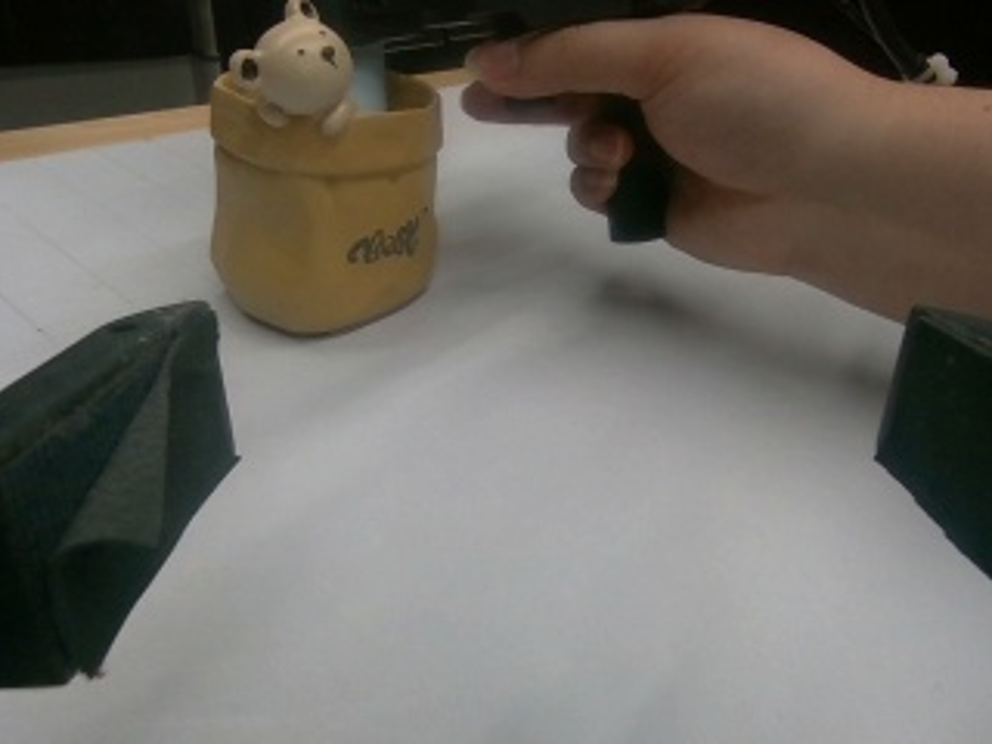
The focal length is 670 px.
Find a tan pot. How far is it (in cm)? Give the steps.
Location: (327, 227)
Edges: (218, 204), (432, 204)
Apparent span = 432 - 218 = 214 px
Physical span ~ 7.3 cm
Distance from the camera = focal length * physical span / apparent span = 670 * 7.3 / 214 = 22.9 cm
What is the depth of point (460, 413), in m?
0.219
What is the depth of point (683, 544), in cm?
18.7
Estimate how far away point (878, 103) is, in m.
0.209
